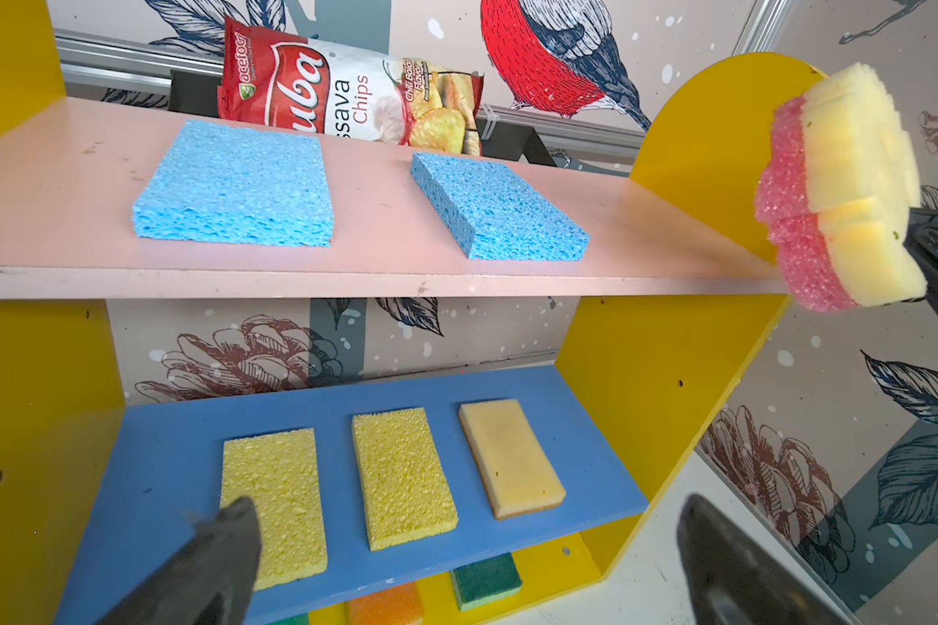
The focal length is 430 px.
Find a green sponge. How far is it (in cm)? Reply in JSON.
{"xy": [487, 581], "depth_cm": 45.7}
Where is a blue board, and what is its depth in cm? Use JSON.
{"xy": [160, 489], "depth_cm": 35.1}
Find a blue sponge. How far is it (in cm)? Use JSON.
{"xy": [235, 187], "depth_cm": 19.9}
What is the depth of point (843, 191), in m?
0.181
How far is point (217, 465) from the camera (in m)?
0.377
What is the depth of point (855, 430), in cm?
59.3
